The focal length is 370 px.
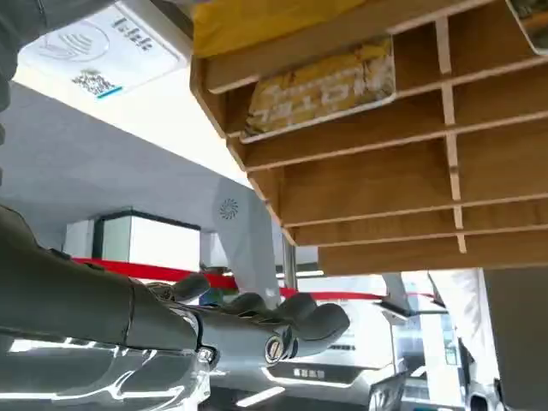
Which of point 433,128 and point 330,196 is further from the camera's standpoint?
point 330,196

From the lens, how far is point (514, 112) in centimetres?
15.4

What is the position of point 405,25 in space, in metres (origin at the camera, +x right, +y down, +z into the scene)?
(0.045, -0.062, 0.130)

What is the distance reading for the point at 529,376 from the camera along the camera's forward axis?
0.285 m

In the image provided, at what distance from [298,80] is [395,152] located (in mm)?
98

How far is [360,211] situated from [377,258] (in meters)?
0.060

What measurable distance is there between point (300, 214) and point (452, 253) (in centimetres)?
10.0

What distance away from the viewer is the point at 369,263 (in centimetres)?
26.2

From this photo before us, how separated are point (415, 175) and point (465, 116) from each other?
0.052 meters

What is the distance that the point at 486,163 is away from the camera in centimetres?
19.7

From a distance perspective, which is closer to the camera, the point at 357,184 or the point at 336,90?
the point at 336,90

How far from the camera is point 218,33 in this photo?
0.165 meters

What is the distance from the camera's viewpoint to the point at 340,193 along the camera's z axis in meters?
0.223

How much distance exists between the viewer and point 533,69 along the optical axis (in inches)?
6.20

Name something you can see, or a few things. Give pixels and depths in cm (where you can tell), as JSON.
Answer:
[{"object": "white card reader", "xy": [104, 47]}, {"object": "yellow printed card", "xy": [319, 88], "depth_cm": 13.2}]

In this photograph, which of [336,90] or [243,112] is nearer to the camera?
[336,90]

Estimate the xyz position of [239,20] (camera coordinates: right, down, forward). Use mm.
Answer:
(-15, -82, 163)

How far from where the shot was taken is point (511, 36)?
139mm
